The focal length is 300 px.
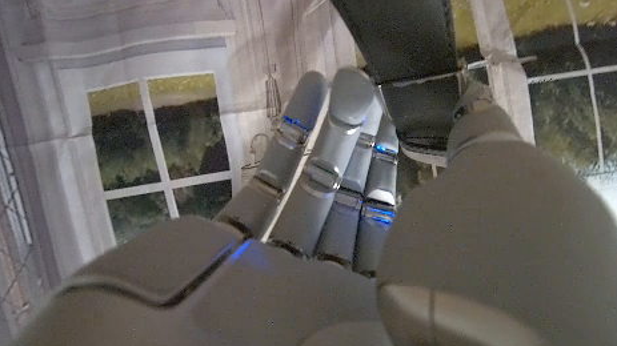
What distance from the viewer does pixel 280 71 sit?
0.406 meters

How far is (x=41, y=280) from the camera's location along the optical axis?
0.433 meters

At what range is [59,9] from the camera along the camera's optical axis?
0.425 metres

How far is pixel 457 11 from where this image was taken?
368mm

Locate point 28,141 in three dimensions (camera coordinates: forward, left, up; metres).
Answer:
(0.431, 0.354, 0.034)

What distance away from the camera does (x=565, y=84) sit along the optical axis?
32.1 centimetres

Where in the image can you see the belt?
(379, 5)

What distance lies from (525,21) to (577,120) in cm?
12.8

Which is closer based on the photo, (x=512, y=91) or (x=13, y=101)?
(x=512, y=91)

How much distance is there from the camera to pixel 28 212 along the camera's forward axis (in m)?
0.432

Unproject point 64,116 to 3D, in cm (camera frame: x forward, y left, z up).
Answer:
(43.0, 31.0, 6.5)

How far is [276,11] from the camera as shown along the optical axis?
1.355 ft

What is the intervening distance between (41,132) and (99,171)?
0.081 meters

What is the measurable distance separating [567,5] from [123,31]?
0.553 m

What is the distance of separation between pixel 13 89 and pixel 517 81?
620 millimetres

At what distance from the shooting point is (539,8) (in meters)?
0.347

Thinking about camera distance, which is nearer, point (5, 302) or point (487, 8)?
point (487, 8)
